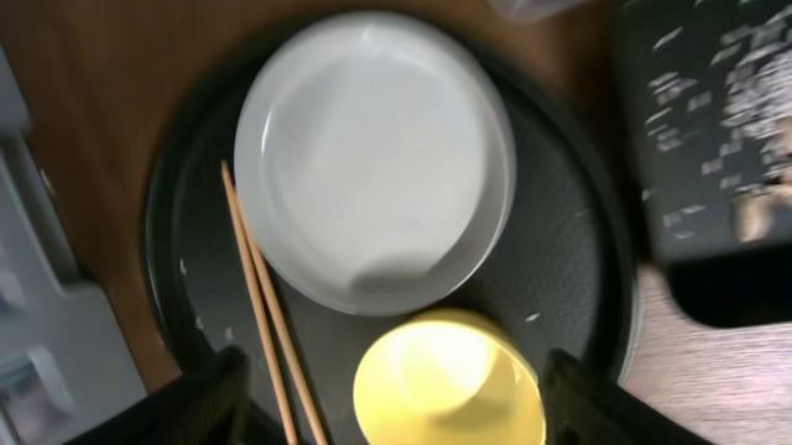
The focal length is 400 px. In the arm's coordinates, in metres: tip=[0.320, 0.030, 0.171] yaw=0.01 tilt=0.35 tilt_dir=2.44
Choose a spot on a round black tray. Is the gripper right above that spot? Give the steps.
Round black tray: pixel (548, 286)
Going straight down, the gripper lands at: (466, 221)
Gap right in the picture ≈ 0.054 m
Gap up in the picture ≈ -0.039 m
Picture right, in the arm's axes = (cos(yaw), sin(yaw)) = (cos(0.01), sin(0.01)) = (1.000, 0.010)
Picture up, in the arm's axes = (-sin(yaw), cos(yaw)) = (-0.010, 1.000)
Move = gap right * picture right + gap up * picture up = 0.054 * (1.000, 0.010) + (-0.039) * (-0.010, 1.000) = (0.054, -0.038) m
Goal = tip + move = (0.320, 0.030) + (0.054, -0.038) = (0.374, -0.008) m
Length of the move = sqrt(0.054^2 + (-0.038)^2) = 0.066 m
Lined up (within 0.02 m)? 0.066 >= 0.02, so no
